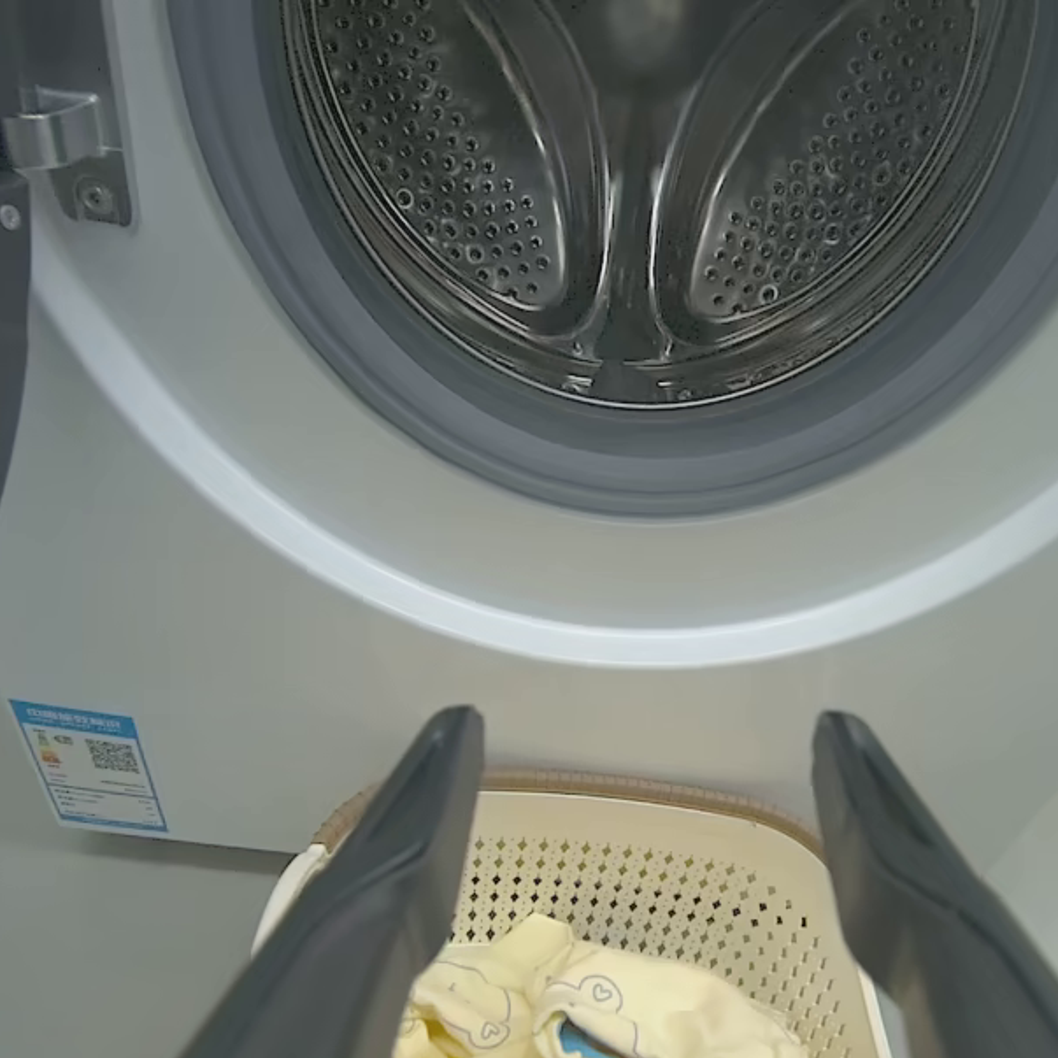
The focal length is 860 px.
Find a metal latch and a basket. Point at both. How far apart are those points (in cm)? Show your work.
Metal latch: at (62, 142), depth ~ 27.1 cm
Basket: at (679, 874), depth ~ 50.9 cm
Offset in the image plane ~ 37.2 cm
Depth offset = 50.9 - 27.1 = 23.8 cm
Straight-line distance = sqrt(offset in the image plane**2 + depth offset**2) = sqrt(37.2**2 + 23.8**2) = 44.2 cm
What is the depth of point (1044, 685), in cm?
44.0
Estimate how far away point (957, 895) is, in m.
0.079
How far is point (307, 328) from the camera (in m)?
0.333
